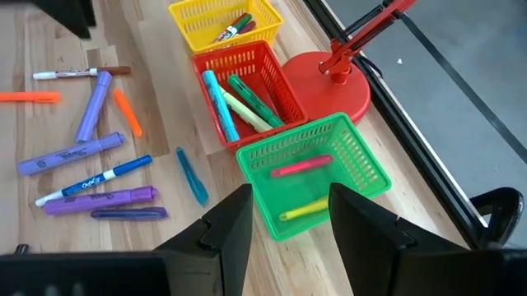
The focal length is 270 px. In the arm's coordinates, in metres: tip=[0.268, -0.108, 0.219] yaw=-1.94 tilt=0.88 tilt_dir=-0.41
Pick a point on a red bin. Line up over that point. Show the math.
Red bin: pixel (248, 60)
Going straight down, the gripper lands at: (269, 261)
Offset right in the picture ≈ -0.035 m
Offset up in the picture ≈ 0.280 m
Picture right, in the arm's axes = (cos(yaw), sin(yaw)) = (cos(-1.94), sin(-1.94)) = (-0.361, -0.933)
Picture up, in the arm's axes = (-sin(yaw), cos(yaw)) = (0.933, -0.361)
Move = offset right · picture right + offset up · picture up = -0.035 · (-0.361, -0.933) + 0.280 · (0.933, -0.361) = (0.274, -0.068) m
Target = tip + move = (0.268, -0.108) + (0.274, -0.068) = (0.542, -0.176) m
Distance to move = √(0.274² + (-0.068)²) = 0.282 m
Lined up to begin with (within 0.02 m)? 0.282 ≥ 0.02, so no
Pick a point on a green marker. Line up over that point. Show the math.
Green marker: pixel (249, 97)
Going straight down, the gripper lands at: (269, 261)
Offset right in the picture ≈ -0.030 m
Offset up in the picture ≈ 0.221 m
Picture right, in the arm's axes = (cos(yaw), sin(yaw)) = (cos(-1.94), sin(-1.94)) = (-0.361, -0.933)
Picture up, in the arm's axes = (-sin(yaw), cos(yaw)) = (0.933, -0.361)
Move = offset right · picture right + offset up · picture up = -0.030 · (-0.361, -0.933) + 0.221 · (0.933, -0.361) = (0.217, -0.052) m
Target = tip + move = (0.268, -0.108) + (0.217, -0.052) = (0.485, -0.160) m
Distance to move = √(0.217² + (-0.052)²) = 0.223 m
Lined up to begin with (within 0.02 m)? 0.223 ≥ 0.02, so no
